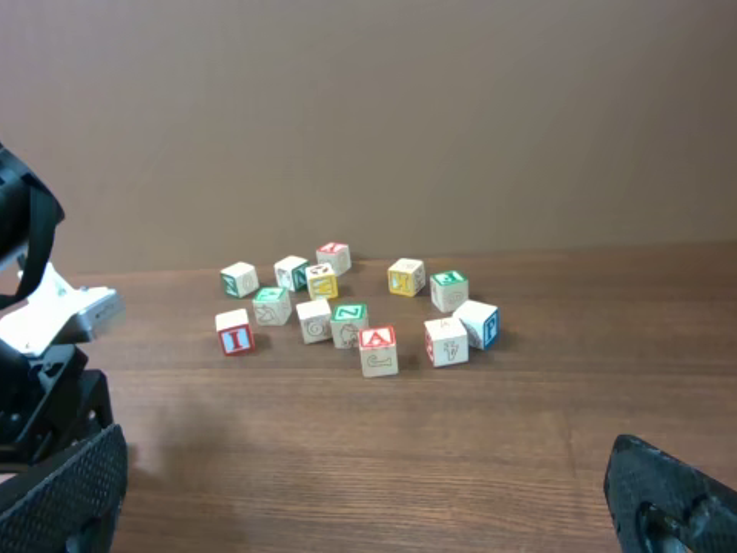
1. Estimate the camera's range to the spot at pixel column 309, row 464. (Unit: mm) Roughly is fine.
342
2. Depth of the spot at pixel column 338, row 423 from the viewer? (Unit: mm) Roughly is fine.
377
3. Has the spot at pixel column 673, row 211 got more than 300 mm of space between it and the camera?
yep
